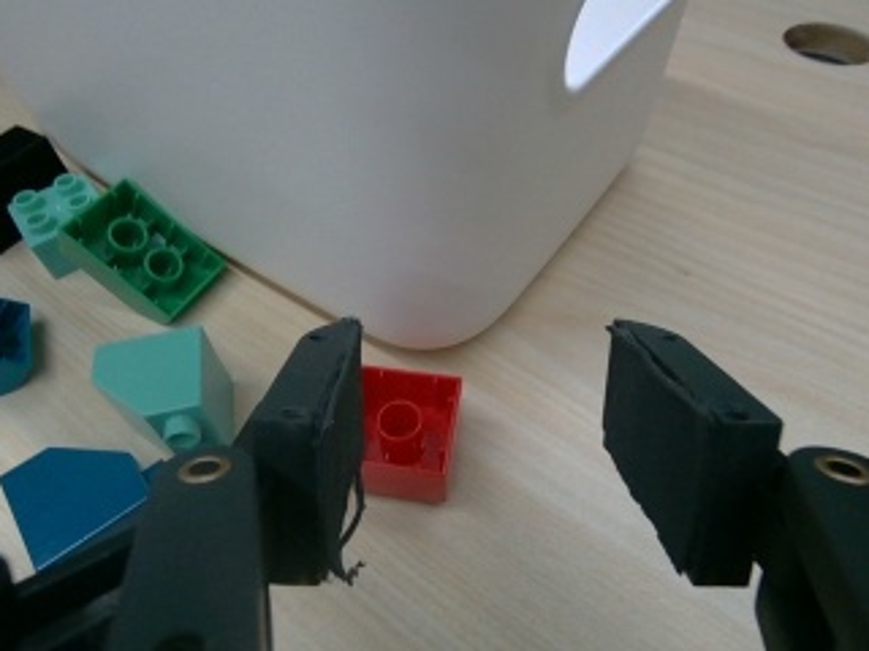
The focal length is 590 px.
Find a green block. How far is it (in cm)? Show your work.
Location: (123, 240)
Edges: (88, 209), (193, 299)
Apparent size = sqrt((193 - 88)^2 + (299 - 209)^2) = 138 px
True size ≈ 4.7 cm
Distance = focal length * true size / apparent size = 590 * 4.7 / 138 = 20.1 cm
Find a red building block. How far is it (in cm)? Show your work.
Location: (408, 400)
Edges: (397, 496), (412, 372)
Apparent size = sqrt((412 - 397)^2 + (496 - 372)^2) = 125 px
True size ≈ 3.6 cm
Distance = focal length * true size / apparent size = 590 * 3.6 / 125 = 17.0 cm
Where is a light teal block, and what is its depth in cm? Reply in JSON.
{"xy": [39, 210], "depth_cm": 23.3}
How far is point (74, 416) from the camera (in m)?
0.20
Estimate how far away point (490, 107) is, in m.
0.13
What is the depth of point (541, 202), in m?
0.17
